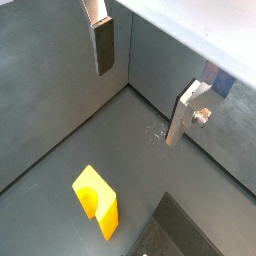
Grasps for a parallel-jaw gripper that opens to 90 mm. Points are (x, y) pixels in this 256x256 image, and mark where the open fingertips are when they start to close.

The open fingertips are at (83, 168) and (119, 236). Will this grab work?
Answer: Yes

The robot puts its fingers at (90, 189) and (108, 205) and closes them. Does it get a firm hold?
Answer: No

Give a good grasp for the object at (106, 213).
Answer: [[69, 186], [127, 216]]

